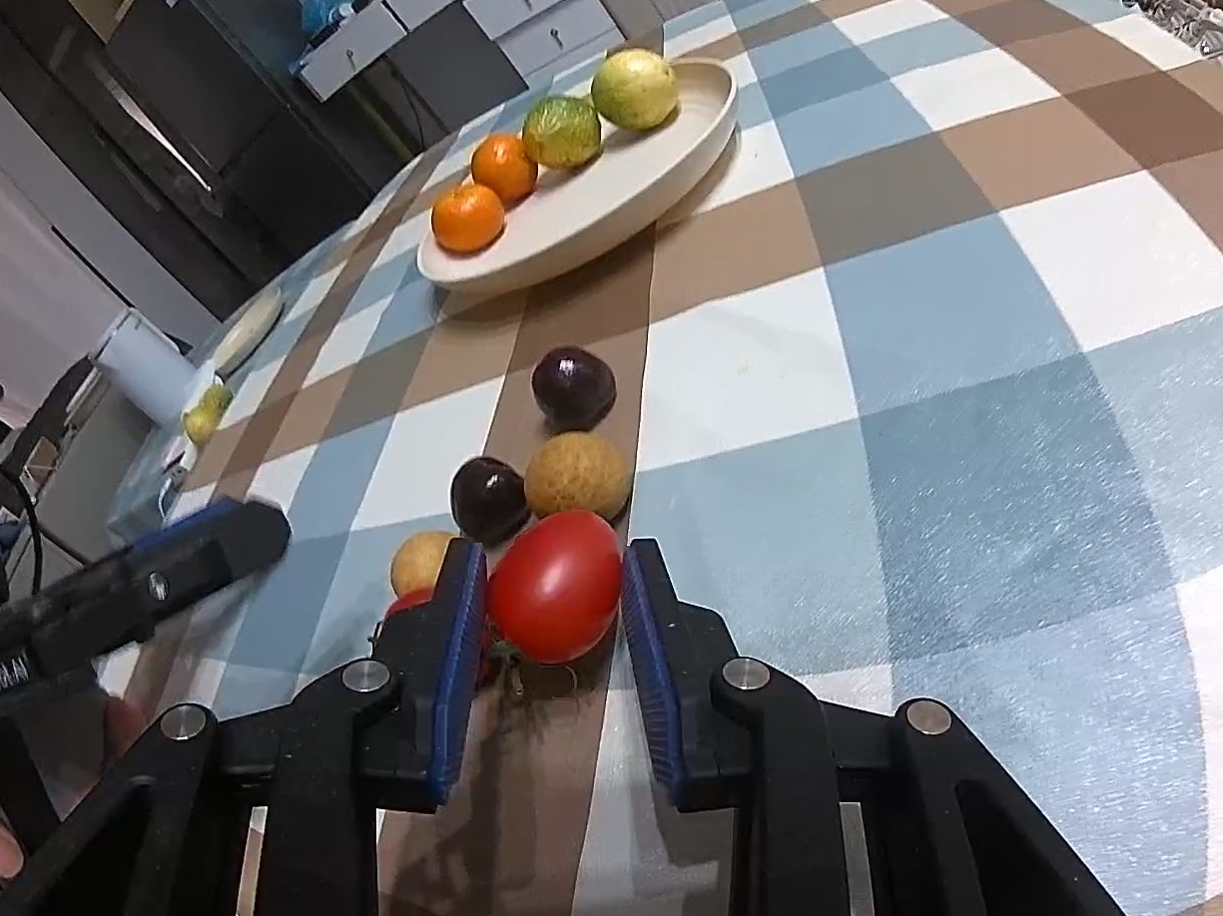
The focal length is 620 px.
<question>To focus on the green fruit at pixel (x=563, y=128) instead of the yellow fruit at pixel (x=574, y=470), should a photographer set the lens nearer or farther?</question>
<answer>farther</answer>
<question>If the image is read out row by row starting from the top, is the yellow fruit at pixel (x=574, y=470) reached before the orange at pixel (x=469, y=218)?</question>
<answer>no</answer>
<question>If pixel size alone were used to judge real size, would that method overestimate or underestimate the green fruit at pixel (x=563, y=128) relative to the yellow fruit at pixel (x=574, y=470)?</question>
<answer>underestimate</answer>
<question>If you pan a magnifier downward starting at the photo's top edge, which of the yellow fruit at pixel (x=574, y=470) or the green fruit at pixel (x=563, y=128) does it pass over first?</question>
<answer>the green fruit</answer>
